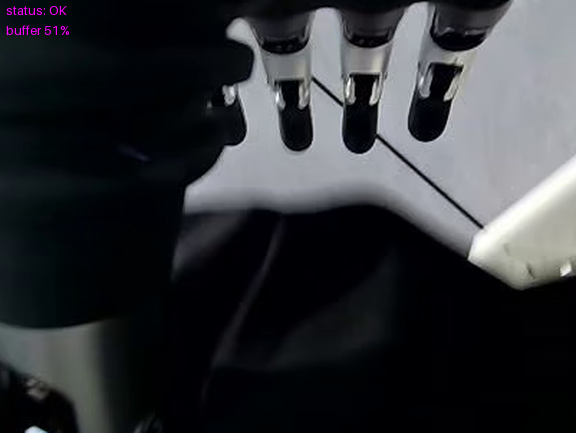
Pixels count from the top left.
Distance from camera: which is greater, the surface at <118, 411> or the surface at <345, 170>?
Of the surface at <118, 411> and the surface at <345, 170>, the more remote from the camera is the surface at <345, 170>.
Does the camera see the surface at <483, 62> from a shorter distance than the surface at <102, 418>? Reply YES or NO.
NO
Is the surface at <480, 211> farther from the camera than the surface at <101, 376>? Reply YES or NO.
YES
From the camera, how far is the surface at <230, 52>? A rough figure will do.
The surface at <230, 52> is at a depth of 0.06 m.
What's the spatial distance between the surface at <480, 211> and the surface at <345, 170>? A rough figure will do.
A string stretched from the surface at <480, 211> to the surface at <345, 170> would measure 0.16 m.
